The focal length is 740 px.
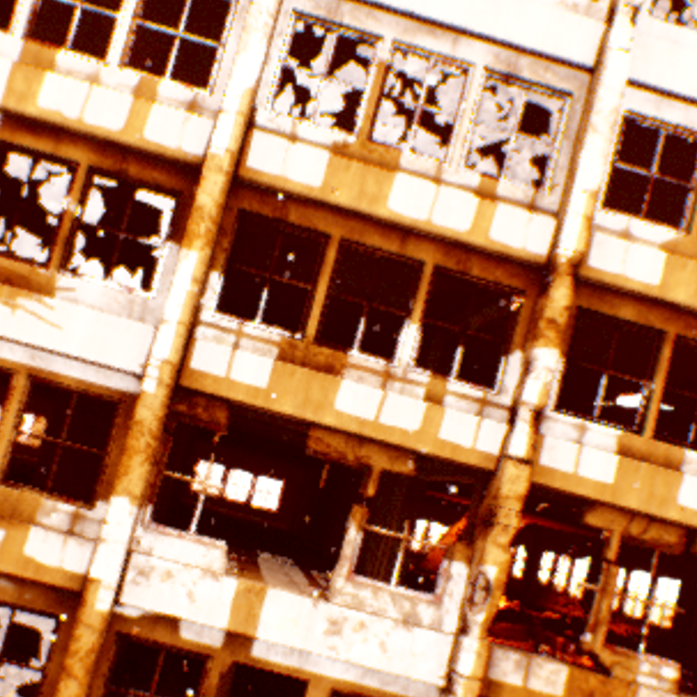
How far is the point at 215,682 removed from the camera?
9.28 metres

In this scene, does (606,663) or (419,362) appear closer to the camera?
(606,663)

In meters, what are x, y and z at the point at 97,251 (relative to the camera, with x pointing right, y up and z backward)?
(-5.91, 2.20, -16.89)

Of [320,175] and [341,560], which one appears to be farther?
[320,175]

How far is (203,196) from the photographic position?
10.1m

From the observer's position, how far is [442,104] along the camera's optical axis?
45.5 feet

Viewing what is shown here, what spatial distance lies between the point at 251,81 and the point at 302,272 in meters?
4.86

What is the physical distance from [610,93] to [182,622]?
9503mm

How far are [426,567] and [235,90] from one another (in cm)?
2334

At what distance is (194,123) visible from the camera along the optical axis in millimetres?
10424

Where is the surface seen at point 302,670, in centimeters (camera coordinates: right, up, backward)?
(-64, -438, -953)

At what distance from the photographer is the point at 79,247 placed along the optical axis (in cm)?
1688

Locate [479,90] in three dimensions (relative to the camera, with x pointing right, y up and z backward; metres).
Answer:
(1.79, 3.63, -11.52)

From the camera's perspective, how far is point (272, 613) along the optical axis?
9.47 m

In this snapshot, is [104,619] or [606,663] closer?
[104,619]

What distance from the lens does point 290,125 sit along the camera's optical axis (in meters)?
10.8

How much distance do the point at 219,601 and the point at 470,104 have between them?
7.87 metres

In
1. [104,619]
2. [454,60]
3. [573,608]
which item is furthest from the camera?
[573,608]

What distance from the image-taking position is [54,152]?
10.1 m

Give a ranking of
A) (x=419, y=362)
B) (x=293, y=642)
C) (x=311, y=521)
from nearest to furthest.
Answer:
(x=293, y=642) < (x=419, y=362) < (x=311, y=521)

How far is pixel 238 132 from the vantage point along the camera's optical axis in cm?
1034

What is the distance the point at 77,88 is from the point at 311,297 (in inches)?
170

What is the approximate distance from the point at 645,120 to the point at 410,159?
3587 mm
